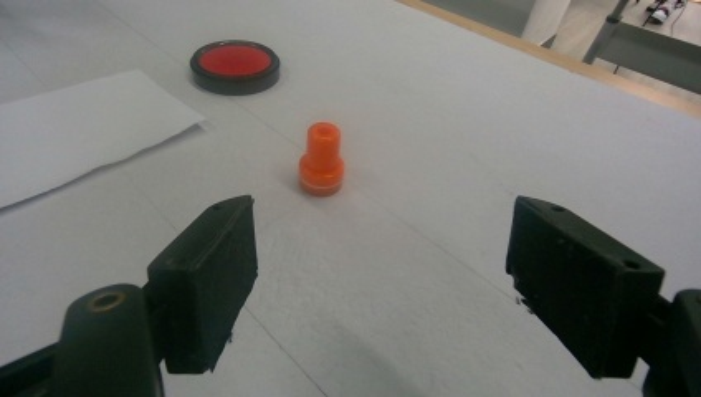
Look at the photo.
- depth of the surface at (680, 166)
- 27.0 centimeters or so.
- Guess how far the surface at (190, 270) is from the lens.
- I'd say 6.3 centimeters.
- Taking 50 centimeters as the threshold, is the surface at (268, 177) beyond it from the camera? Return a boolean.
- false
- Camera-to-surface at (386, 275) range?
- That's 17.5 centimeters.
- Please report the distance between the lens and the surface at (478, 91).
- The depth is 31.5 centimeters.
- What distance is the surface at (450, 192) from the camera at?
- That's 22.2 centimeters.
- Depth of the surface at (78, 70) from the viewer?
- Around 27.5 centimeters.
